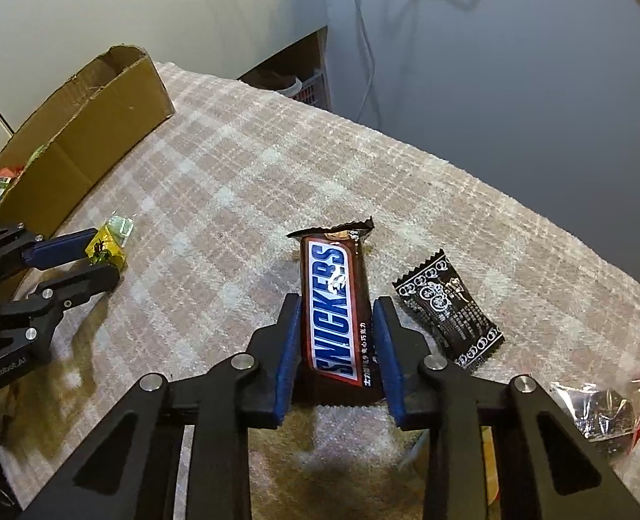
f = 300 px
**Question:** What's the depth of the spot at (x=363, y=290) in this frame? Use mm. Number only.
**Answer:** 117

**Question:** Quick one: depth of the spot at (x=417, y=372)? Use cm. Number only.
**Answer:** 7.9

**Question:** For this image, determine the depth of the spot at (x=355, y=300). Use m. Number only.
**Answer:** 0.114

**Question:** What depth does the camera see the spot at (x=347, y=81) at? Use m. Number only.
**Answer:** 0.653

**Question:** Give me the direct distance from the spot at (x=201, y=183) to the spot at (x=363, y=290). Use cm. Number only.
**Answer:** 12.6

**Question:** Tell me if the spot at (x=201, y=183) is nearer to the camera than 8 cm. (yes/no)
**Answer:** No.

